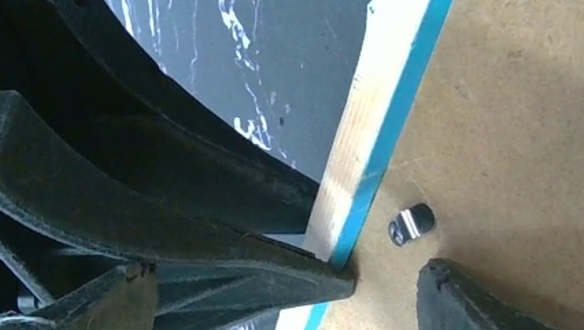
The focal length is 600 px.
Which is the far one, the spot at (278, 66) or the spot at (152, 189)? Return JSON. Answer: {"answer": "spot at (278, 66)"}
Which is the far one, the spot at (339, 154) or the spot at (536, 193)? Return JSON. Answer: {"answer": "spot at (339, 154)"}
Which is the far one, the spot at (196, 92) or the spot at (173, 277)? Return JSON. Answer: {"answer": "spot at (196, 92)"}
